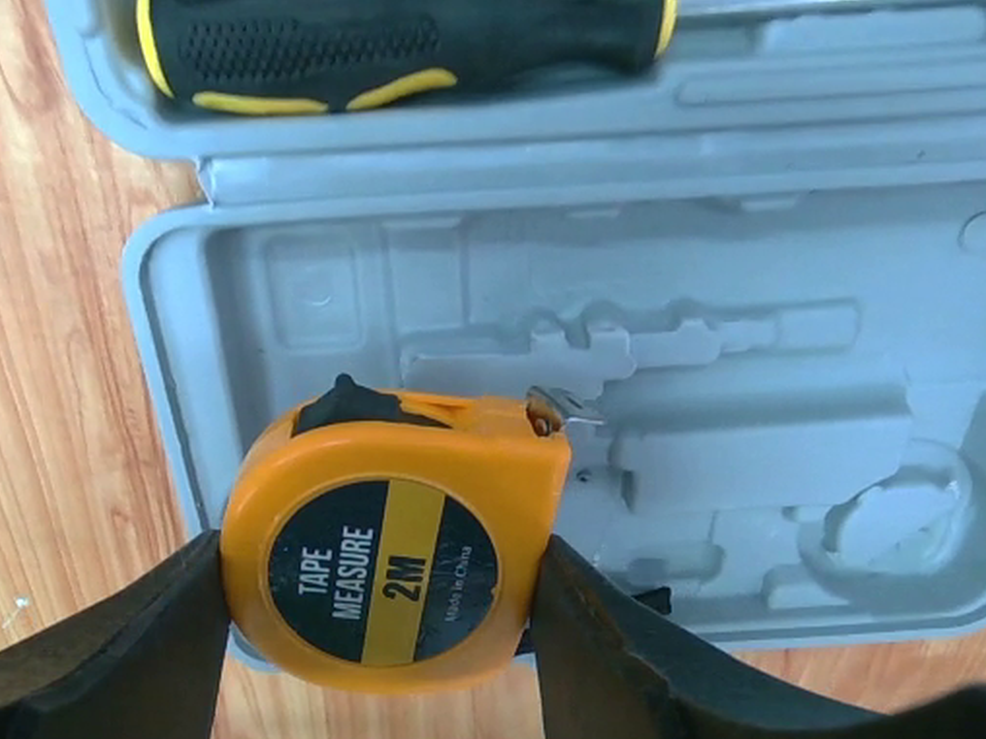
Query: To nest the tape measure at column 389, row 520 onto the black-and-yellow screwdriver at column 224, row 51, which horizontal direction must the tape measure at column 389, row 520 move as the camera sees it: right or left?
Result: left
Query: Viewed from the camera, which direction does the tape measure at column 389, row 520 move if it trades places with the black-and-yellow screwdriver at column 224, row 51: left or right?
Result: left
